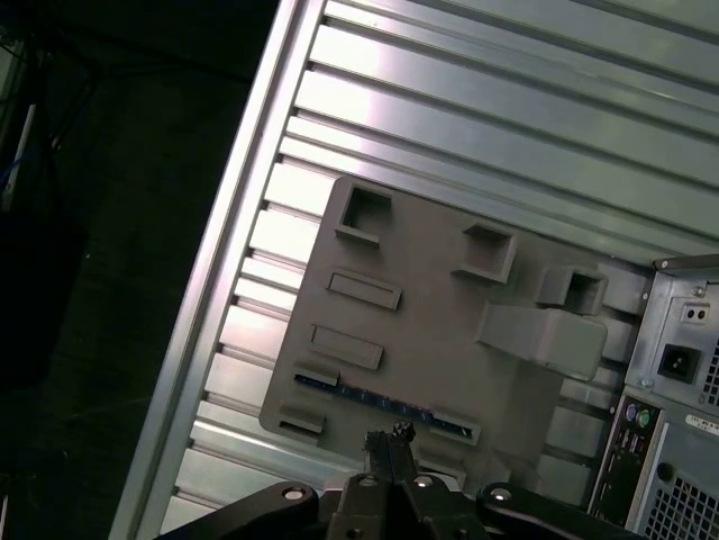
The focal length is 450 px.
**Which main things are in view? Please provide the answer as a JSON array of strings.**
["ribbed metal table", "grey board with holders", "thin dark blue strip", "black gripper", "computer case"]

**Estimate how far from the lens the grey holder at column 449, row 305 is. No need to be exact.**
14 inches

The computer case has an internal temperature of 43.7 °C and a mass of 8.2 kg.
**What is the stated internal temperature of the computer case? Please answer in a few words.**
43.7 °C

**Along the viewing direction, how far away is pixel column 673, row 119? No need to be exact.**
14 inches

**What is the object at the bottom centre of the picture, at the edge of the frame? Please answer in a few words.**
A black robotic gripper

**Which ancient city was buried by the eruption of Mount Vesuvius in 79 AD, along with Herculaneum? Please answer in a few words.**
Pompeii

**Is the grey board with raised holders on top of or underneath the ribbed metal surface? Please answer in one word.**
Top

**is pixel column 72, row 358 behind the ram stick at column 357, row 396 depth-wise
Reply YES or NO.**
YES

